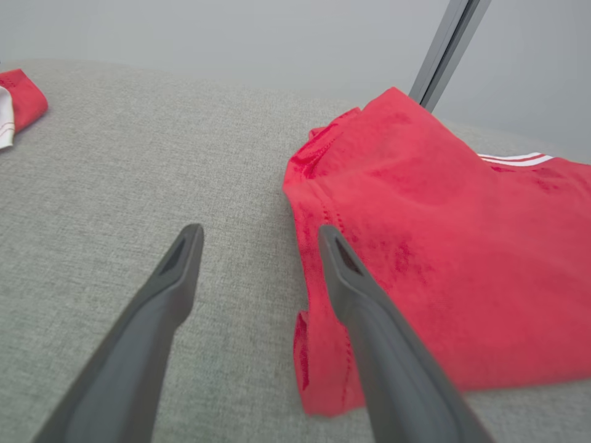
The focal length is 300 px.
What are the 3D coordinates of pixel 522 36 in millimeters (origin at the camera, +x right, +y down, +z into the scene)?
(408, -332, 544)

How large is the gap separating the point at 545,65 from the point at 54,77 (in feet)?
2.583

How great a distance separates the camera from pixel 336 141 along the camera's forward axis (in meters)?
0.190

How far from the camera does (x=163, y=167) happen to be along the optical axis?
0.197 metres

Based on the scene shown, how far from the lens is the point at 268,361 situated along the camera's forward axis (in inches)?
4.97

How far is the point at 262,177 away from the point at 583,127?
77.4cm

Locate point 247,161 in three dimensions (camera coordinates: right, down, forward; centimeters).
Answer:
(-3.5, -4.4, 21.6)

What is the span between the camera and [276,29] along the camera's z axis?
1.839 feet

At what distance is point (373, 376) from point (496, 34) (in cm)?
69.8

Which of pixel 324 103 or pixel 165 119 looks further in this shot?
pixel 324 103

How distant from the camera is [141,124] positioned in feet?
0.761

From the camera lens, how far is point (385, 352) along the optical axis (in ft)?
0.216

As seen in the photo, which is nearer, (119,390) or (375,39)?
(119,390)

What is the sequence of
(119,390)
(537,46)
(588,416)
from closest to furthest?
(119,390)
(588,416)
(537,46)

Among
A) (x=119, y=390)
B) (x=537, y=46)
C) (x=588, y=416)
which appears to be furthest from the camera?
(x=537, y=46)

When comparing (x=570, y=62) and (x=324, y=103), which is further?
(x=570, y=62)

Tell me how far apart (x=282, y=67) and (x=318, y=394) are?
0.624m

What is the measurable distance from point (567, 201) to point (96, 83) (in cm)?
41.2

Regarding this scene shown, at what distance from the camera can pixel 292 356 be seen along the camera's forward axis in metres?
0.129

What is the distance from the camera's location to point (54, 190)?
16.7 cm

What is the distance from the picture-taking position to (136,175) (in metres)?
0.188

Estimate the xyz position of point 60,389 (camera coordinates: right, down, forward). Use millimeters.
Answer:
(-89, 64, 106)

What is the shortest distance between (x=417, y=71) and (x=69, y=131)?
0.608 metres
